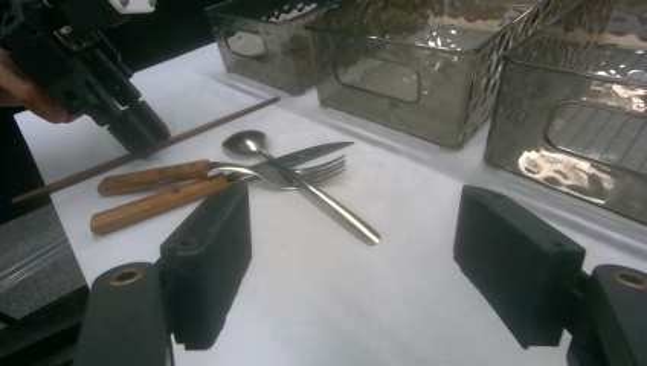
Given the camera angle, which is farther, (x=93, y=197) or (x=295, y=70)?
(x=295, y=70)

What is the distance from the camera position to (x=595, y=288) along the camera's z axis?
6.3 cm

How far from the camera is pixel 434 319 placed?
0.160 m

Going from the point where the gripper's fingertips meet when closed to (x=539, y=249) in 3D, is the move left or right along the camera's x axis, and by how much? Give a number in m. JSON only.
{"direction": "right", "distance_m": 0.037}

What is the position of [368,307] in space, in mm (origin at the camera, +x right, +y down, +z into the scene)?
(23, 63, 169)

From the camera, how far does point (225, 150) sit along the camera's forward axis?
0.298m

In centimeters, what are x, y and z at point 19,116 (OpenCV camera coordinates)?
(-37.7, -8.3, 40.9)

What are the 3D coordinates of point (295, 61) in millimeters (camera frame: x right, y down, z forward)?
(-28, -123, 337)

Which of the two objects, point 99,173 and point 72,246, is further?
point 99,173

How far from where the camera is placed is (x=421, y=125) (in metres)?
0.257

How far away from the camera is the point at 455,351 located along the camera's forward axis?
148 mm

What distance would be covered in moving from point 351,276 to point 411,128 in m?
0.139

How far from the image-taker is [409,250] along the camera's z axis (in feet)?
0.629

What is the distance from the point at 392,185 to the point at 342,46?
0.122 meters

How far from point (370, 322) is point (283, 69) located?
0.884 ft

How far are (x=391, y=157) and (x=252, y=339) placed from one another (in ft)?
0.531

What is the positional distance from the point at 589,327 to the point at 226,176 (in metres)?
0.229

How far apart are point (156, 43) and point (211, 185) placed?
0.974 m

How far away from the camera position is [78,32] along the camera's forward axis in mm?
249

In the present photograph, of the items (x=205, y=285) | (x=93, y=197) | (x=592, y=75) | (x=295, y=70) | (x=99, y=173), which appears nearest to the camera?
(x=205, y=285)

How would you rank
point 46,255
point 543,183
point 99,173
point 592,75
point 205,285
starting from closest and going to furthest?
point 205,285 → point 592,75 → point 543,183 → point 99,173 → point 46,255

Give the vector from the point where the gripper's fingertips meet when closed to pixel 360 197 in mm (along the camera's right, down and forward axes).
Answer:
(17, 3, 117)

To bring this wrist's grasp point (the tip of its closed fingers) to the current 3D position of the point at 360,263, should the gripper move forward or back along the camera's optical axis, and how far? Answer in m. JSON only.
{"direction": "forward", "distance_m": 0.077}

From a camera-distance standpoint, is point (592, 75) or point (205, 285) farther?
point (592, 75)

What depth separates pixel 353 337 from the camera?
0.519 feet

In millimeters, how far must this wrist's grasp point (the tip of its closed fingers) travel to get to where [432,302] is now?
89

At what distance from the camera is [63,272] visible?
1.073 metres
